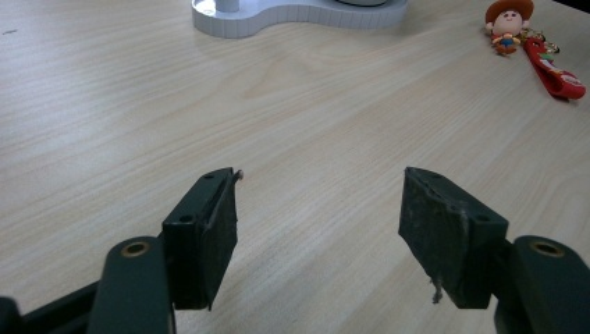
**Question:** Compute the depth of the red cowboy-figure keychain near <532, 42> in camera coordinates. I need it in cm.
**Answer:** Estimated at 30.7 cm.

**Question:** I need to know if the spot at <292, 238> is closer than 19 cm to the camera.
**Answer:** yes

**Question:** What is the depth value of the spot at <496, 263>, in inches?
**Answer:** 2.6 in.

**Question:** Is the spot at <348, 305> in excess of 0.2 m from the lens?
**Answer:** no

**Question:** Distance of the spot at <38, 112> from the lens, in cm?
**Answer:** Maybe 16.3 cm.

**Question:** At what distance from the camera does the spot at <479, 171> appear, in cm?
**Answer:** That's 18.0 cm.

